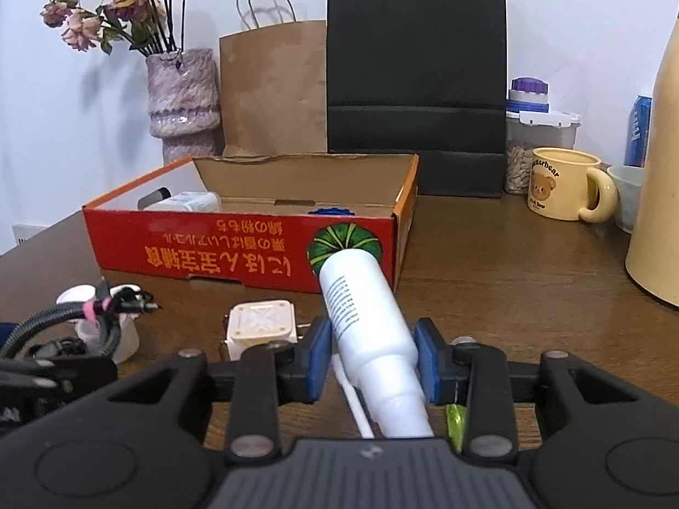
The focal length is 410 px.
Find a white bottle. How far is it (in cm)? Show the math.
Location: (373, 338)
Edges: (342, 357), (411, 334)
Size in the image = √((411 - 342)² + (357 - 334)²) = 73 px
Physical size ≈ 2.4 cm
Depth = focal length · physical size / size in the image = 410 · 2.4 / 73 = 13.5 cm
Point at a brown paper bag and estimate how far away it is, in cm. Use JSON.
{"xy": [273, 69], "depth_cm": 61.4}
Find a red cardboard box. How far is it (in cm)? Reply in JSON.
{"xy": [264, 239], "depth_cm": 32.0}
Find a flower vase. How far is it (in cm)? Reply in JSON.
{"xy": [182, 81], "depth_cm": 59.2}
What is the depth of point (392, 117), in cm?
56.1
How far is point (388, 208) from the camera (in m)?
0.523
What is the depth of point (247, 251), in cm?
32.8
